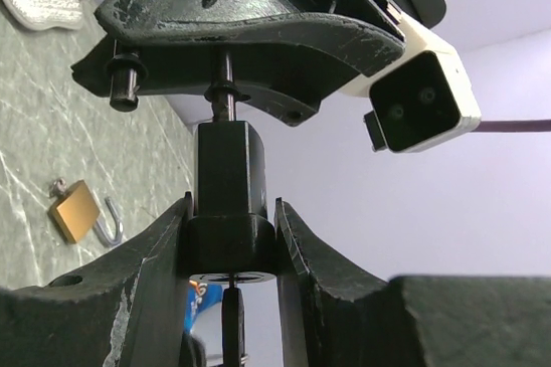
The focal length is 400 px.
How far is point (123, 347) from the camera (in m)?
0.07
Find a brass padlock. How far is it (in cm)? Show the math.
Location: (73, 212)
Edges: (56, 181), (88, 230)
Apparent size = sqrt((88 - 56)^2 + (230 - 181)^2) = 59 px
Physical size: about 7.0 cm
Distance = focal length * physical size / apparent size = 400 * 7.0 / 59 = 47.5 cm
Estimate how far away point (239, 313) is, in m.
0.13
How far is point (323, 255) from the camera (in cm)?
9.2
